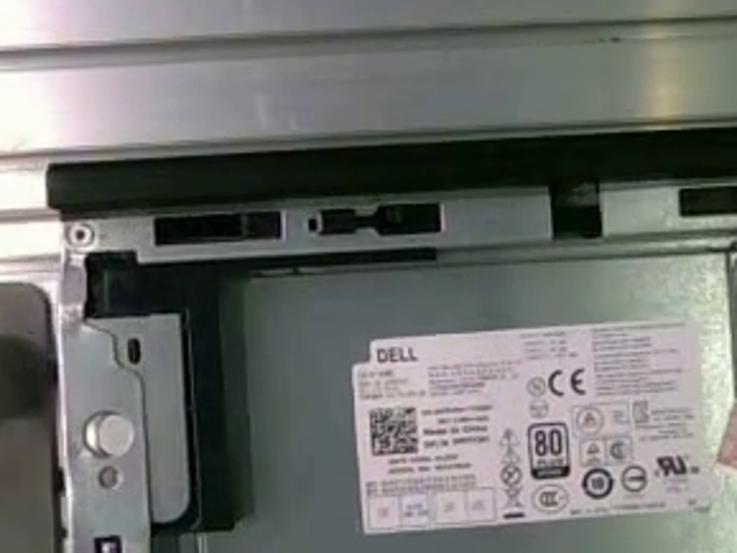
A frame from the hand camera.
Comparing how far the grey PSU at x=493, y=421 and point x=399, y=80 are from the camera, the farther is point x=399, y=80.
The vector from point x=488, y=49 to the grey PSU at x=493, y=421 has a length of 20.7 cm.
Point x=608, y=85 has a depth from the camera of 39.5 cm.
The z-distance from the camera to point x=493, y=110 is 39.1 cm.
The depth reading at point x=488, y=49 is 39.2 cm.
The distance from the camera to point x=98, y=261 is 21.0 cm.
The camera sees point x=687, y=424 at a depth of 22.7 cm.
